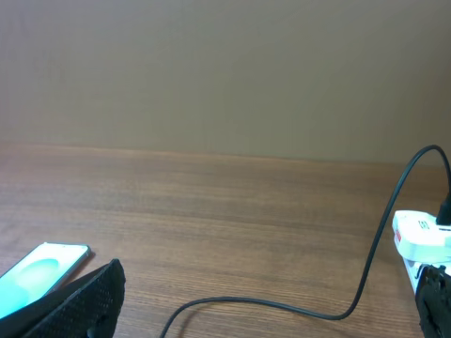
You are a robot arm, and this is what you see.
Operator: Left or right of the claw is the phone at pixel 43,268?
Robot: left
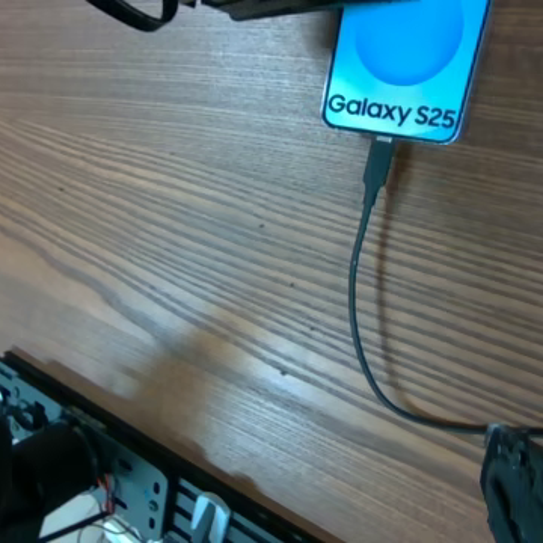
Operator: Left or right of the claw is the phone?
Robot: right
